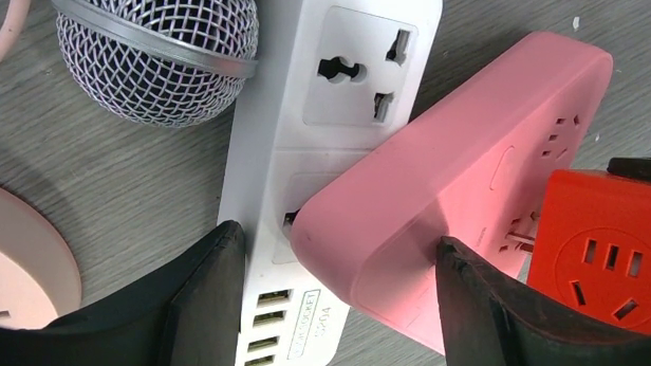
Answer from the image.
Q: Using clock directions with 12 straight ahead, is the pink power strip at (452, 178) nearer 3 o'clock or 9 o'clock for someone in front of the camera facing it?
A: 9 o'clock
Q: If objects in the photo were listed from top to bottom, which of the white power strip at (350, 11) or the pink power strip at (452, 178) would come earlier?
A: the white power strip
Q: If the frame were rotated by one half-turn, where would the pink power strip at (452, 178) sit relative to the white power strip at (350, 11), right or left?
A: left
